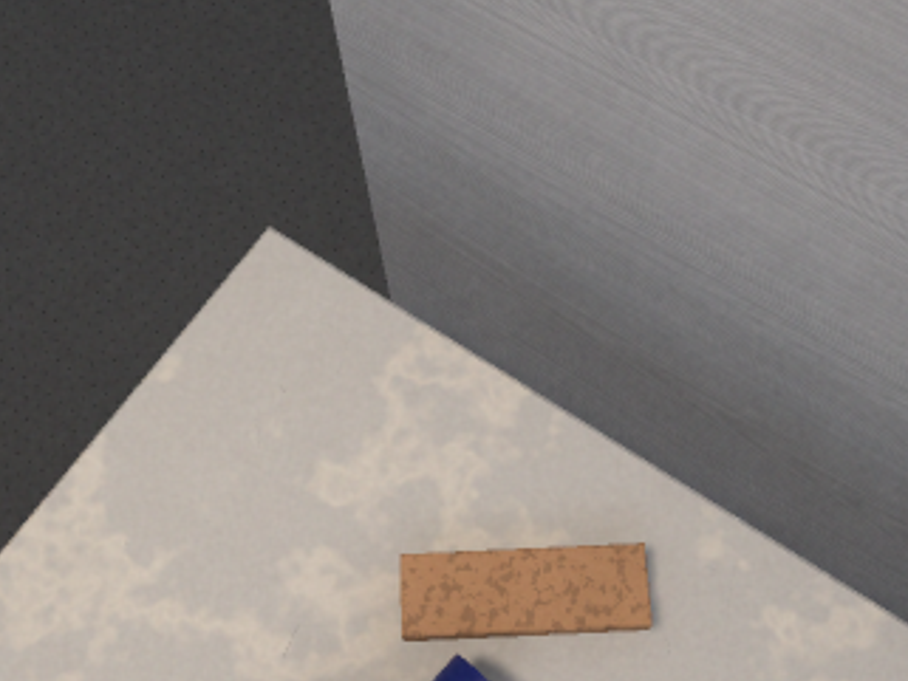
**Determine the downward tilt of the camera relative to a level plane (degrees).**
68°

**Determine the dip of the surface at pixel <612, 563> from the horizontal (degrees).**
0°

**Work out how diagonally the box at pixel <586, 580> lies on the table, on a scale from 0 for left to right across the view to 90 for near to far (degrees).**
2°

